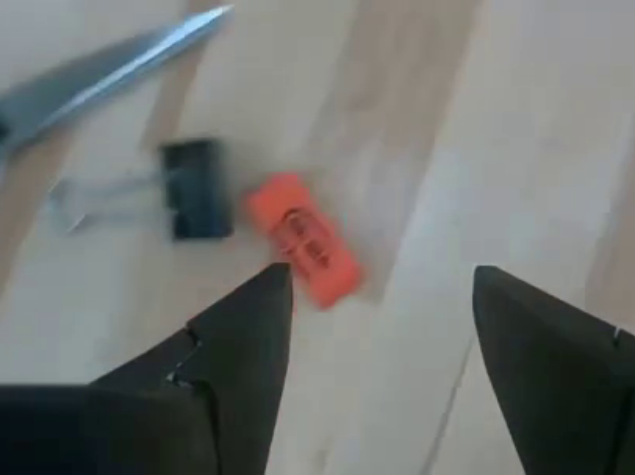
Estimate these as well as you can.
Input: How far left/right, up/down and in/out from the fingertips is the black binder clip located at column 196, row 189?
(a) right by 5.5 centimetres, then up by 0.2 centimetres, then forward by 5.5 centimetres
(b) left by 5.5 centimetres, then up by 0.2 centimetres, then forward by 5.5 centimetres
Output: (b) left by 5.5 centimetres, then up by 0.2 centimetres, then forward by 5.5 centimetres
